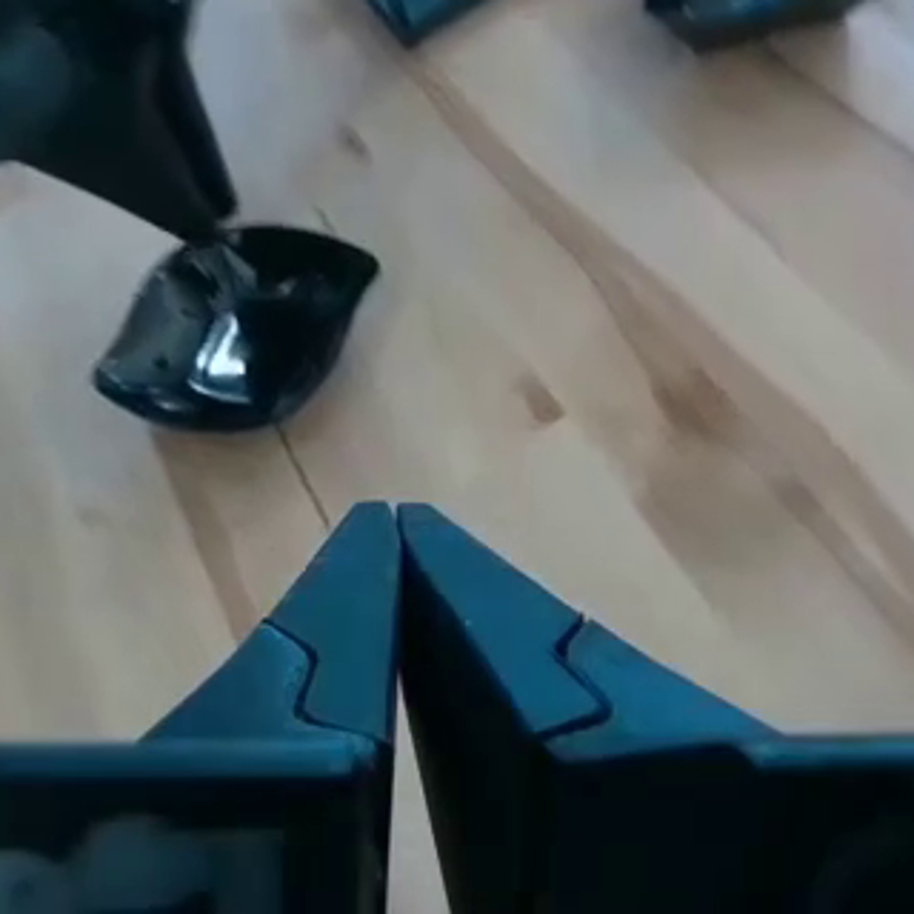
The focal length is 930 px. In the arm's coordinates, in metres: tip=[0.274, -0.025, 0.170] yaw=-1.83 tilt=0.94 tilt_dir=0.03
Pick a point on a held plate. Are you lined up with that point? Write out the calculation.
Held plate: at (238, 329)
Going straight down, the gripper lands at: (599, 766)
Error right in the image ≈ -0.093 m
Error up in the image ≈ 0.136 m
Image right, in the arm's axes = (cos(yaw), sin(yaw)) = (cos(-1.83), sin(-1.83)) = (-0.256, -0.967)
Image up, in the arm's axes = (-sin(yaw), cos(yaw)) = (0.967, -0.256)
Move = error right * image right + error up * image up = -0.093 * (-0.256, -0.967) + 0.136 * (0.967, -0.256) = (0.155, 0.055) m
Target = tip + move = (0.274, -0.025) + (0.155, 0.055) = (0.429, 0.030) m
Length of the move = sqrt(0.155^2 + 0.055^2) = 0.164 m
Lined up (within 0.02 m)? 0.164 >= 0.02, so no
